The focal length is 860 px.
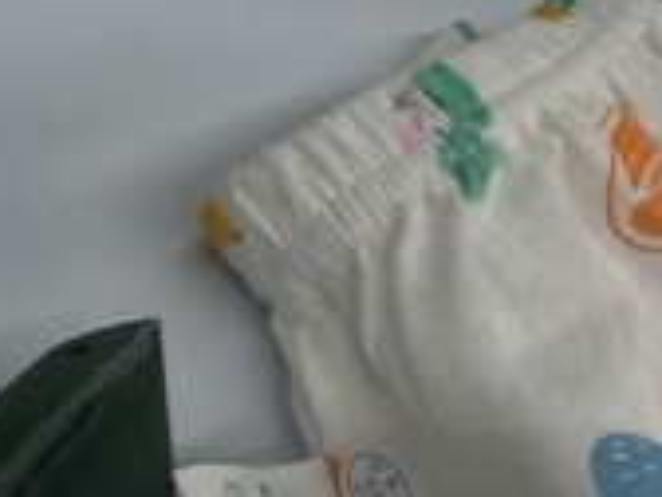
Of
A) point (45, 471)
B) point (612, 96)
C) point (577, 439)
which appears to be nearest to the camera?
point (45, 471)

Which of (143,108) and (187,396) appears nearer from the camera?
(187,396)

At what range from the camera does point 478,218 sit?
13.1 cm

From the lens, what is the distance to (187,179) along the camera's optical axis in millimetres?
151

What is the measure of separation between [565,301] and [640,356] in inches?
0.64

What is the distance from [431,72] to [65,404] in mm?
84

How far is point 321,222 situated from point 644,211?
57mm

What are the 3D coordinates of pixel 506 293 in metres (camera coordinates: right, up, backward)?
(0.027, -0.007, -0.128)

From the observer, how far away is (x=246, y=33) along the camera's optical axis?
176mm

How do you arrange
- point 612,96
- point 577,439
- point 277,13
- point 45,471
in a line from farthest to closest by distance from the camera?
point 277,13, point 612,96, point 577,439, point 45,471

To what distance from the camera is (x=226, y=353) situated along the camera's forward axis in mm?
137

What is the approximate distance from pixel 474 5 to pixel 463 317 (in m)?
0.116

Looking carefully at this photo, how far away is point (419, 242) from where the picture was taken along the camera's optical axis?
0.129 meters

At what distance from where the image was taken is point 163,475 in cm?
9.9

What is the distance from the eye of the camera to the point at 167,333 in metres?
0.135

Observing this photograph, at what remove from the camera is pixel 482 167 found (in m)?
0.134

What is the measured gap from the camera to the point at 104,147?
14.8 cm

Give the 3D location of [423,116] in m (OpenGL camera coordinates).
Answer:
(0.015, 0.020, -0.134)

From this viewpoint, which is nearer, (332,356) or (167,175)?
(332,356)

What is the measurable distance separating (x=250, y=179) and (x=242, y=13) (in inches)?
2.28

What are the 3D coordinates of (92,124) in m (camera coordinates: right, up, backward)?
(-0.039, 0.020, -0.149)

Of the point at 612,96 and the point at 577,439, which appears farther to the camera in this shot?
the point at 612,96

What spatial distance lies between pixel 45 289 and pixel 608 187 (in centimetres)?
9.1
